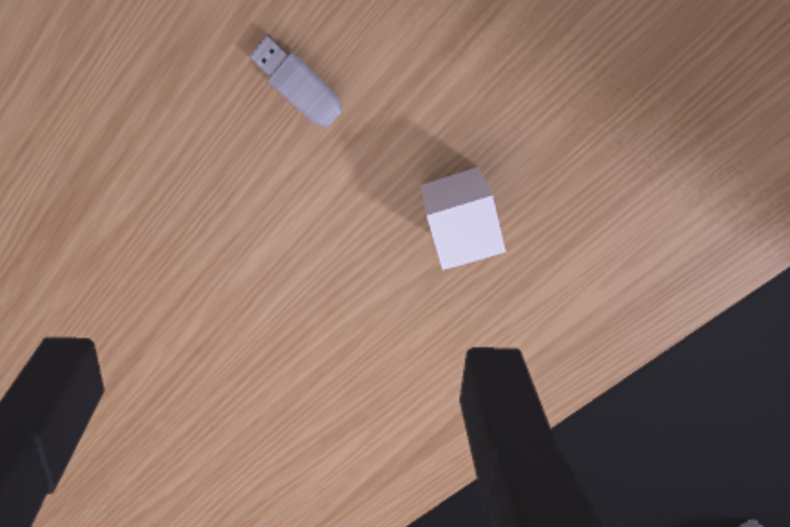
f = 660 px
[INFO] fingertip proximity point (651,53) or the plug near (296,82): the plug near (296,82)
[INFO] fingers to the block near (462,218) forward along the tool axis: 0.18 m
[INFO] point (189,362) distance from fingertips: 0.28 m
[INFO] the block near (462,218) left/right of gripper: right
